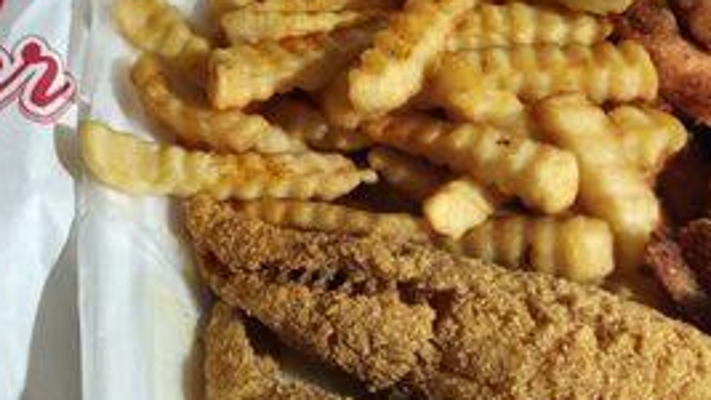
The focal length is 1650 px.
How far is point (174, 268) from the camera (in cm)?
45.6
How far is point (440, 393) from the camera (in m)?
0.411
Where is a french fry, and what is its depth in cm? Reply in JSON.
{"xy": [211, 169], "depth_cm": 44.7}
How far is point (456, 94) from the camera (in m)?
0.439
